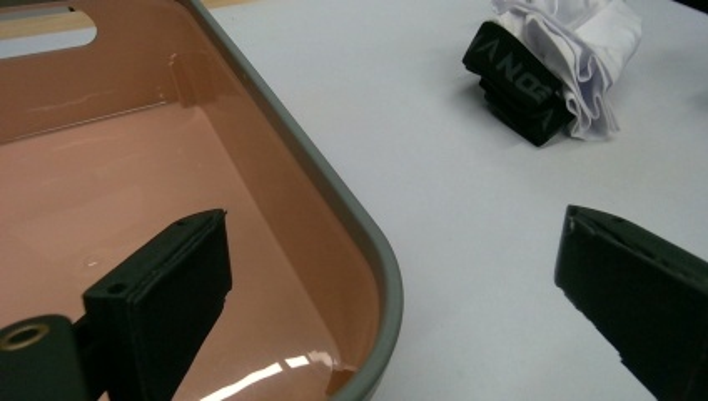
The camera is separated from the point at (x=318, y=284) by 17.3 cm.
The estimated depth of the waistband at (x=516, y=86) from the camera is 26.8 cm.
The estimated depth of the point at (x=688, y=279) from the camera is 6.0 cm.
